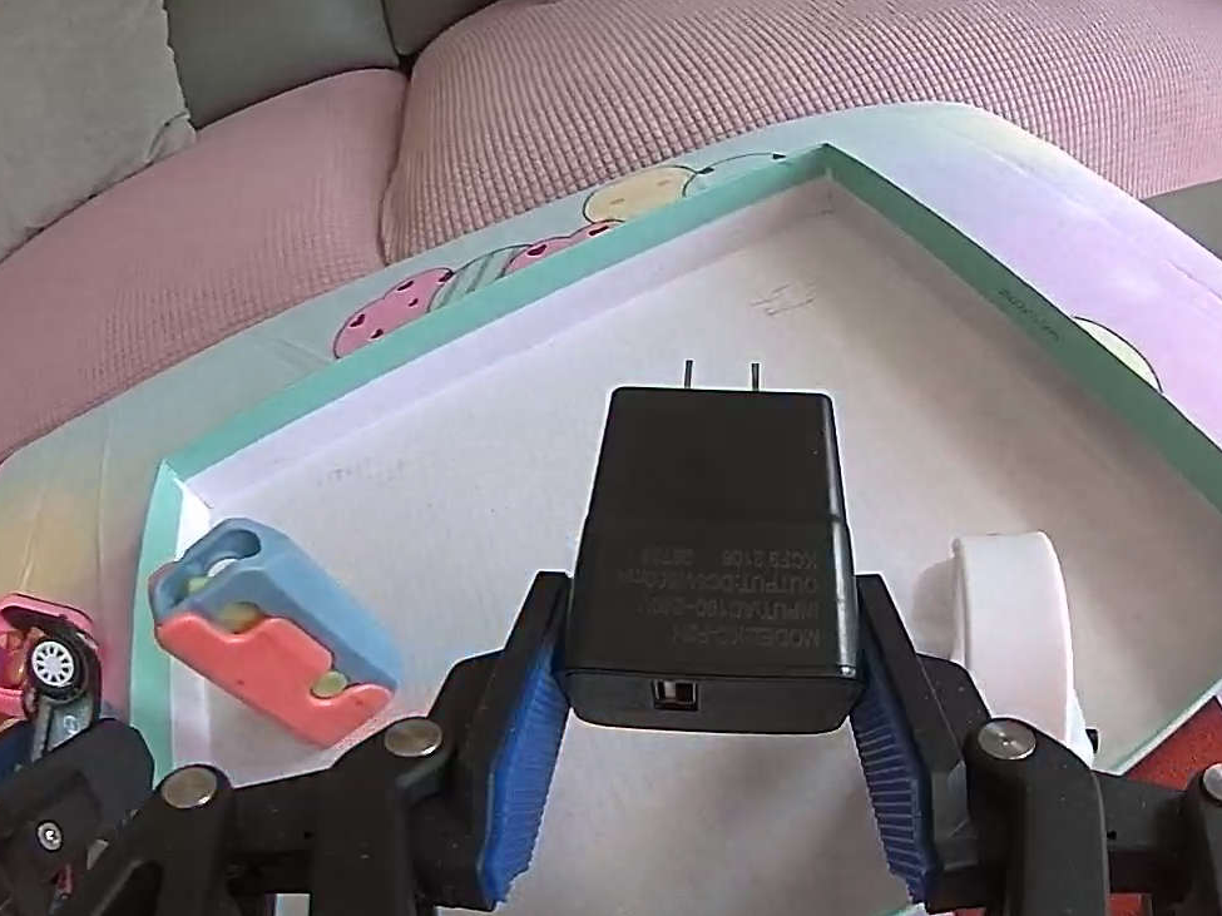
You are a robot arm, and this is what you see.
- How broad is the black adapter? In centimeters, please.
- It's about 3.8 cm across.
